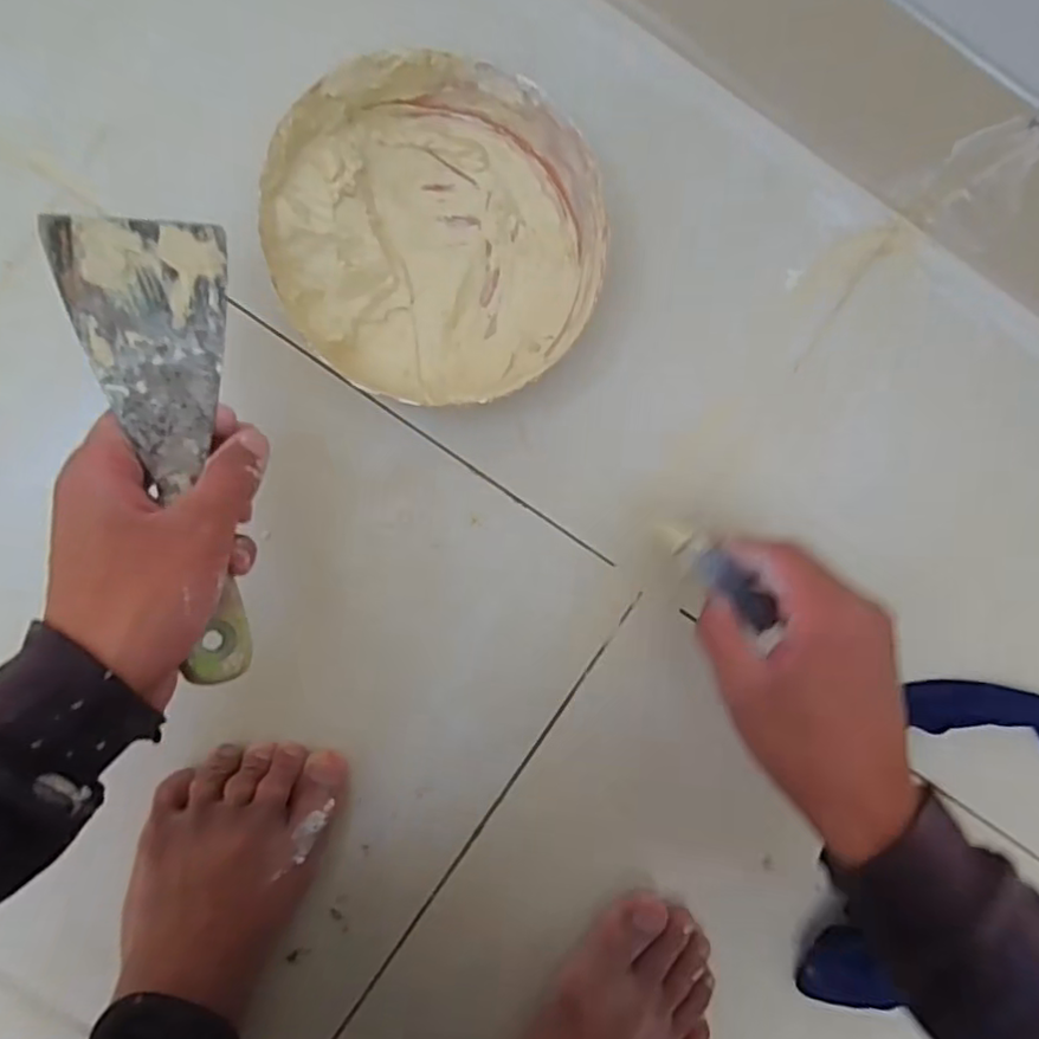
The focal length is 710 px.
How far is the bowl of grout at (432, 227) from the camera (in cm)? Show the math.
Opposite edges: (427, 49), (427, 406)
Real size ≈ 19.6 cm
Size in pixels = 406 - 49 = 357 px
Depth = focal length * real size / size in pixels = 710 * 19.6 / 357 = 39.0 cm
